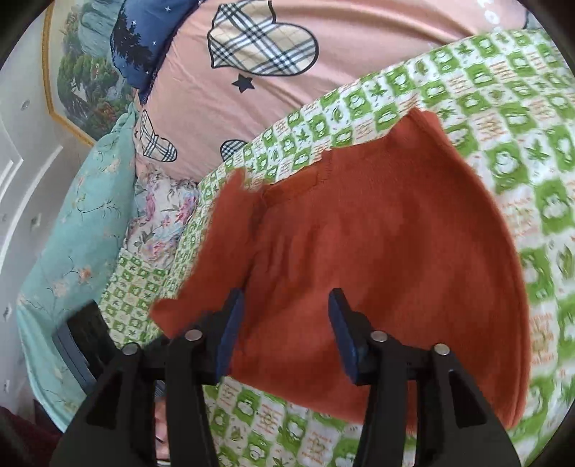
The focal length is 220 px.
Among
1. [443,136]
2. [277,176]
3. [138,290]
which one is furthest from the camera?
[138,290]

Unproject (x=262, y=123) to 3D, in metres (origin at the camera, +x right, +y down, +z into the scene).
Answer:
(-0.048, -0.253, 0.439)

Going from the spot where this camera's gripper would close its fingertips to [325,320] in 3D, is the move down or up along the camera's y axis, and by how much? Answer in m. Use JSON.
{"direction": "down", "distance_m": 0.042}

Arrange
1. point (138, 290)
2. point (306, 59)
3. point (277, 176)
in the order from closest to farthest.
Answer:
point (306, 59) < point (277, 176) < point (138, 290)

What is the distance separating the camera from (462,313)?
0.108 metres

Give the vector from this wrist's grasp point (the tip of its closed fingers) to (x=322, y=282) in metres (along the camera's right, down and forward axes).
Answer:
(0.038, 0.009, 0.096)

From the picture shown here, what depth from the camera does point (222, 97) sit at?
39.0 centimetres

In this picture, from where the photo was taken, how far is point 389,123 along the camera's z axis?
0.247 metres

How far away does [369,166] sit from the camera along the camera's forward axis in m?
0.237

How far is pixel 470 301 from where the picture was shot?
10.6 centimetres

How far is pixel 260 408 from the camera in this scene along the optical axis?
206 mm

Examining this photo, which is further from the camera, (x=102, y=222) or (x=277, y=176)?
(x=102, y=222)

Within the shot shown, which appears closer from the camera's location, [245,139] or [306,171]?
[306,171]

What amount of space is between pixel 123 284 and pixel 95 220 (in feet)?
0.818

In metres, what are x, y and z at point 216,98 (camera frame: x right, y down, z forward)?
(-0.146, -0.302, 0.395)

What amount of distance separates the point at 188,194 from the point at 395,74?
0.706m

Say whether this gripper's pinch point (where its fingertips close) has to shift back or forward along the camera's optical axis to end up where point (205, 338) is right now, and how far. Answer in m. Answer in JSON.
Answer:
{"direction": "back", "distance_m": 0.053}

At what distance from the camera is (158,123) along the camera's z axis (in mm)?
490

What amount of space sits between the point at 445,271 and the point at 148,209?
849 millimetres

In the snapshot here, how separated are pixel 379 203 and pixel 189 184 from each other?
68.6cm

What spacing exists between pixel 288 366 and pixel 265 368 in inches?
1.30

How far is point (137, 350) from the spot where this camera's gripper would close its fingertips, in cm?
8.8

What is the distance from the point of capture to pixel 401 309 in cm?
15.0

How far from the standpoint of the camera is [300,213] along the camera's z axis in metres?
0.301

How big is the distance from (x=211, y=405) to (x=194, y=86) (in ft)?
1.958

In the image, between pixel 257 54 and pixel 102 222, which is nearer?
pixel 257 54

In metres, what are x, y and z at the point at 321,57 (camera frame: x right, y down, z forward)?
(0.060, -0.295, 0.270)
